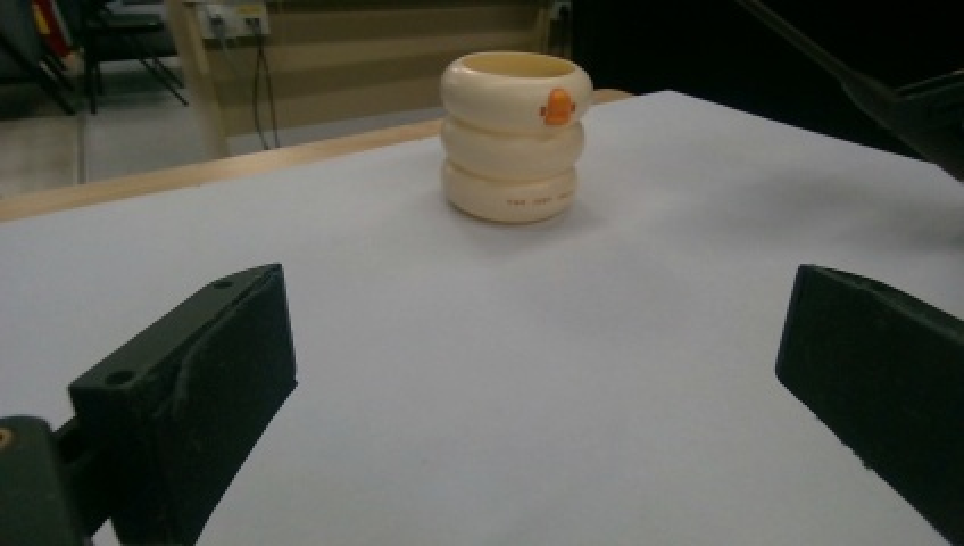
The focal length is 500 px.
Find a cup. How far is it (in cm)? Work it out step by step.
Pixel: (517, 135)
Opposite edges: (442, 136), (583, 136)
Size in the image = 583 - 442 = 141 px
Physical size ~ 9.6 cm
Distance from the camera = focal length * physical size / size in the image = 500 * 9.6 / 141 = 34.0 cm
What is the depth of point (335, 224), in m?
0.345
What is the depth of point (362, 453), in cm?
19.5
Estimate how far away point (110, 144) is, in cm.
229.1
